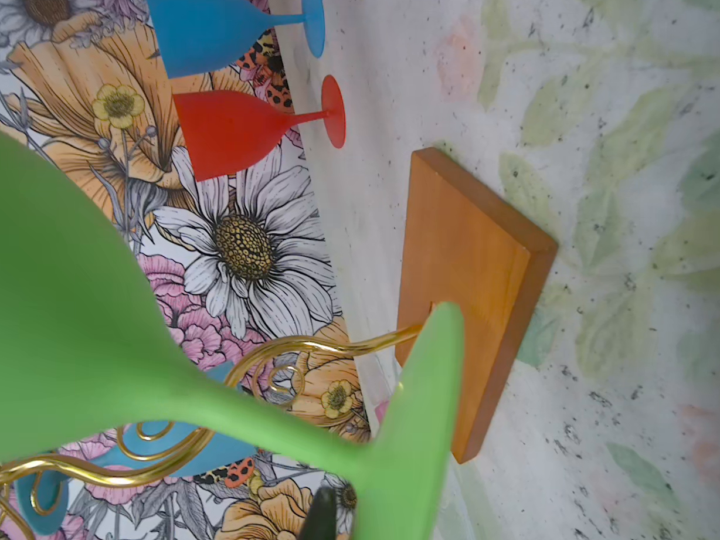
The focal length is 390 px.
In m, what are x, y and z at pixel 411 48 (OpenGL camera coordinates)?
(0.037, 0.149, -0.291)

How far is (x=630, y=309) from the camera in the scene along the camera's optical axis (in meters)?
0.175

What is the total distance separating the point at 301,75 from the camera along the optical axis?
0.556 meters

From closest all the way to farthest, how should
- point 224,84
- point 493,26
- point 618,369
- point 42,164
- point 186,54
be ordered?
point 42,164 → point 618,369 → point 493,26 → point 186,54 → point 224,84

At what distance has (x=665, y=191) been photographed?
151 millimetres

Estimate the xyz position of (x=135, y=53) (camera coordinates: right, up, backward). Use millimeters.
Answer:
(-329, 296, -594)

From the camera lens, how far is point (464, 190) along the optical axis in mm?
241

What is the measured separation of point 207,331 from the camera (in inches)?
24.53

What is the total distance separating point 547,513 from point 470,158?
232mm

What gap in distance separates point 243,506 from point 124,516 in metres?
0.172

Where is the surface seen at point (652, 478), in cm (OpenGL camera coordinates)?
(13.9, -9.3, -18.4)

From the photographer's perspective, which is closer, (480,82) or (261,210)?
(480,82)

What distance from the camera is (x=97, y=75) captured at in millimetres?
580

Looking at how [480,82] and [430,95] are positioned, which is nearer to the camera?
[480,82]

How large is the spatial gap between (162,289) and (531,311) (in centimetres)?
54.8

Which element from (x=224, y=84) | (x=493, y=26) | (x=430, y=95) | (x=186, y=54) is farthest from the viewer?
(x=224, y=84)

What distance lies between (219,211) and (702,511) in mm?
618

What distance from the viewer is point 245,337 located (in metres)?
0.639

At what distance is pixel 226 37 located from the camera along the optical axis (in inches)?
16.01

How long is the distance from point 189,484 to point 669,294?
2.228 ft

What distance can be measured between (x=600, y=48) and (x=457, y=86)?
3.93 inches

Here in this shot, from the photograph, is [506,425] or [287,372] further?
[287,372]

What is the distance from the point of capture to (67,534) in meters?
0.566
